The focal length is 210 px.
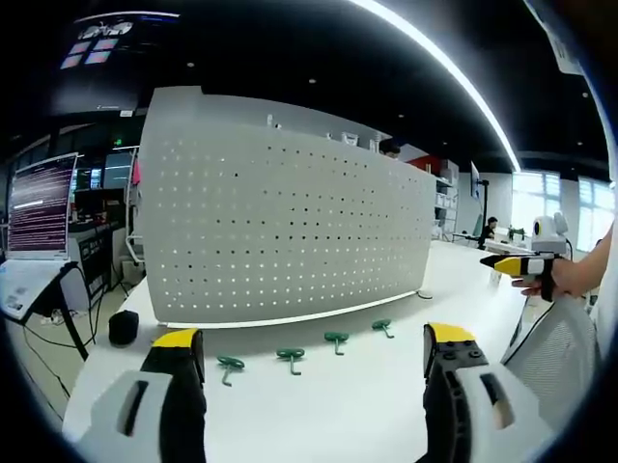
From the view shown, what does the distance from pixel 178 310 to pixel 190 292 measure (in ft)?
0.16

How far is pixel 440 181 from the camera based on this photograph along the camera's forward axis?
368.7 cm

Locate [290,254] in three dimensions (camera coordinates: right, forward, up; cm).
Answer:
(-4.0, 37.4, -3.4)

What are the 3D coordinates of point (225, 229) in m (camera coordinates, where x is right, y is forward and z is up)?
(-0.143, 0.318, 0.011)

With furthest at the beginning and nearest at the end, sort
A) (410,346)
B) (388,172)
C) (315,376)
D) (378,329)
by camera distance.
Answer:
(388,172) → (378,329) → (410,346) → (315,376)

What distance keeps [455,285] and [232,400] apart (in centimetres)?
78.6

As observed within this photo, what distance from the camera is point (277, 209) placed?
35.0 centimetres

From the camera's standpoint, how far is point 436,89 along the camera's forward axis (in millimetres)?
1856

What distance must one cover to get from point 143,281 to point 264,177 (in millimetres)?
503

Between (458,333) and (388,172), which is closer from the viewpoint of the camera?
(458,333)

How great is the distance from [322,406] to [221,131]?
0.43 meters

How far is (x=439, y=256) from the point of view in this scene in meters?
1.14

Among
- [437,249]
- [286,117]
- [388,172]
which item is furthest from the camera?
[286,117]

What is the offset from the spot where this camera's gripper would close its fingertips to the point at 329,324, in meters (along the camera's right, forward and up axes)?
(0.040, 0.275, -0.136)

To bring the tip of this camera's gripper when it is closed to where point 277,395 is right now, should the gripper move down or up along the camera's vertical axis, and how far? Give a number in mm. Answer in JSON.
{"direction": "down", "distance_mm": 161}

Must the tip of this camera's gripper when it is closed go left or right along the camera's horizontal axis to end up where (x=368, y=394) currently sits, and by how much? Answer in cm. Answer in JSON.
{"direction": "right", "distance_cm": 8.1}

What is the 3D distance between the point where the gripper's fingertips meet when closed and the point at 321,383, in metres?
0.20

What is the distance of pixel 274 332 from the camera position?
0.36 metres

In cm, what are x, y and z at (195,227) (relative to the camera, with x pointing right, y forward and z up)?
(-19.0, 29.6, 1.4)

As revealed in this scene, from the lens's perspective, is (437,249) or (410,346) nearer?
(410,346)

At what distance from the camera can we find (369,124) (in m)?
3.18

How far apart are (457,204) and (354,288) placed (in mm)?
5495

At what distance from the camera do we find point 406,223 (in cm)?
49.3

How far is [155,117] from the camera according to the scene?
1.73 m

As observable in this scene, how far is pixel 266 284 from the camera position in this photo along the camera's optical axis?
0.36 m

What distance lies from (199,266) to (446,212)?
497.0 centimetres

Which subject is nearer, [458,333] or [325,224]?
[458,333]
